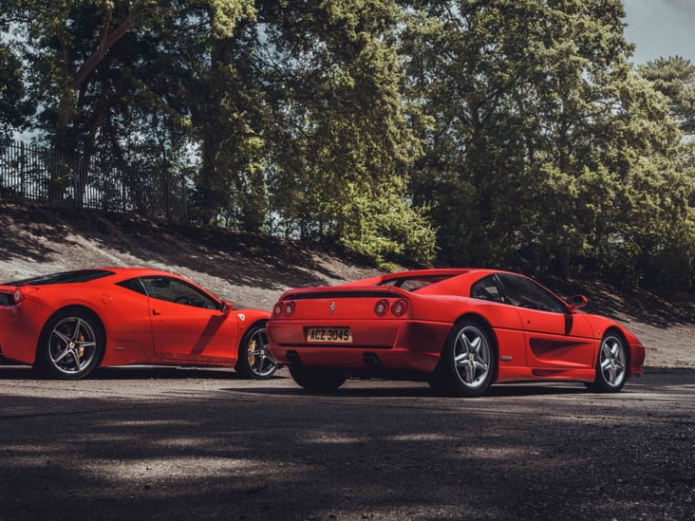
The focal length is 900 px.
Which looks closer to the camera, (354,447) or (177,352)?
(354,447)

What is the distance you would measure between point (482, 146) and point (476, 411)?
27.4 metres

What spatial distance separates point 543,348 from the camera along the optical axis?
9.31m

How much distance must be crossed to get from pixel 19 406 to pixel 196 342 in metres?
3.86

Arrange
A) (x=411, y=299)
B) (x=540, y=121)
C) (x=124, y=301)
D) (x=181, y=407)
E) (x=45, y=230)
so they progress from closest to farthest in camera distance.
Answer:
1. (x=181, y=407)
2. (x=411, y=299)
3. (x=124, y=301)
4. (x=45, y=230)
5. (x=540, y=121)

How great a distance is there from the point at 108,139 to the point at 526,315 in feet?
72.5

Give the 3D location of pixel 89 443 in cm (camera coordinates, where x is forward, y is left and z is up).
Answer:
(473, 138, -98)

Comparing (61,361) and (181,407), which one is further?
(61,361)

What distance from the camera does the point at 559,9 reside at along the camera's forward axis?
34.3m

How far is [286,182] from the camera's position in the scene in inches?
1085

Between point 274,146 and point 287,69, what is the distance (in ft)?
8.10

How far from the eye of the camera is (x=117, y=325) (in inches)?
376

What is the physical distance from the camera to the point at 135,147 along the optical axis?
94.1 feet

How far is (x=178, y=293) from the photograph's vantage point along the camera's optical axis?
10.4 meters

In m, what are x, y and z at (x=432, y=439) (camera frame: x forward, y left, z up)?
(5.20, -0.49, -1.04)

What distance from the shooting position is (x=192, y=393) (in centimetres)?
814

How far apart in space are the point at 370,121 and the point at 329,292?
18.8 meters

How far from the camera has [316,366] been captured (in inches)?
341

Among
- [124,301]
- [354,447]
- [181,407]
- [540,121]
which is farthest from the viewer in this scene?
[540,121]

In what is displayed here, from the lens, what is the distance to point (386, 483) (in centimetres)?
385

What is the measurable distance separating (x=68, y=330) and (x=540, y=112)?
26515 mm

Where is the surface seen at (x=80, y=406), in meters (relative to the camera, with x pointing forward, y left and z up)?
(6.57, 1.98, -1.08)

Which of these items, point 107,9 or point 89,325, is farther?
point 107,9
